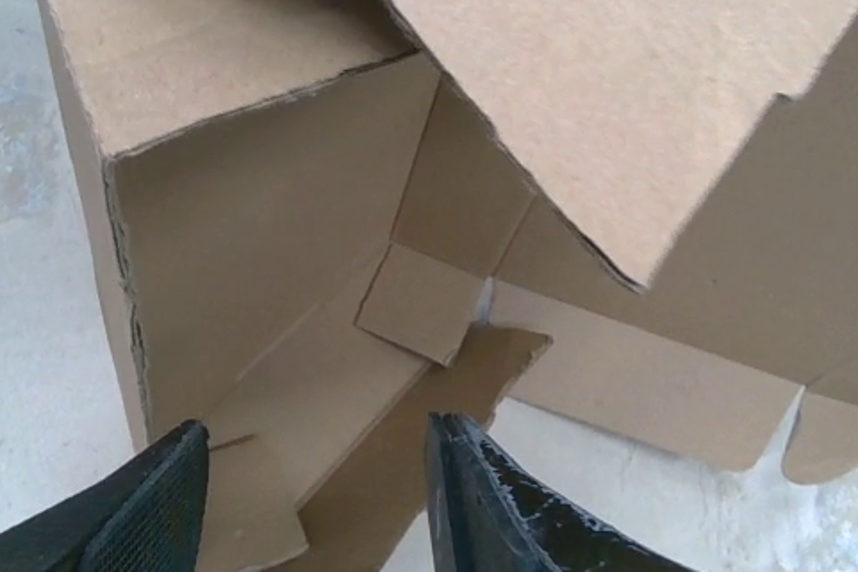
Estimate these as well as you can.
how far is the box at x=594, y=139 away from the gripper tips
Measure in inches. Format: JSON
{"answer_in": 3.0}
